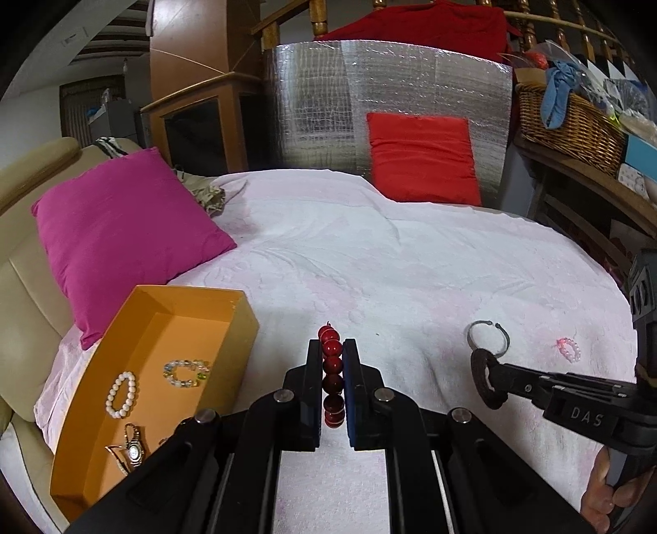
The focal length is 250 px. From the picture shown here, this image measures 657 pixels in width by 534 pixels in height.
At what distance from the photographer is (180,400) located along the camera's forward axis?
229 millimetres

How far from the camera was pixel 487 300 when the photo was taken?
324mm

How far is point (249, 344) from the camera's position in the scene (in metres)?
0.278

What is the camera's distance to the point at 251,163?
0.876 metres

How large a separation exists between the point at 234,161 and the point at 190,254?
0.543m

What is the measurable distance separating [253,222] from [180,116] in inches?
24.55

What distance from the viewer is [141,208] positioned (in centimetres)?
37.5

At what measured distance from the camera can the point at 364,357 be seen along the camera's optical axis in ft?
0.924

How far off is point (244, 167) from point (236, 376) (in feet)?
2.708

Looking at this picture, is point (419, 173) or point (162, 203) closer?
point (162, 203)

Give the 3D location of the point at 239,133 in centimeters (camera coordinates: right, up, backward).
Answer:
(-31.6, 53.3, -75.5)

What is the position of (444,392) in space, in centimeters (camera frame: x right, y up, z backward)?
(12.5, -11.9, -23.1)

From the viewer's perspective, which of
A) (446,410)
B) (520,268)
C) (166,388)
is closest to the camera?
(446,410)

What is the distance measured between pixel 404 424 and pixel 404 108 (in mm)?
1067

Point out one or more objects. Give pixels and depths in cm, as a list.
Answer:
- white blanket [411,267]: 40.6 cm

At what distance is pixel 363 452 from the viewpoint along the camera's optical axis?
0.190 m

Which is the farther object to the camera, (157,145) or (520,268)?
(157,145)

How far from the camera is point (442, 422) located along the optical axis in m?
0.067
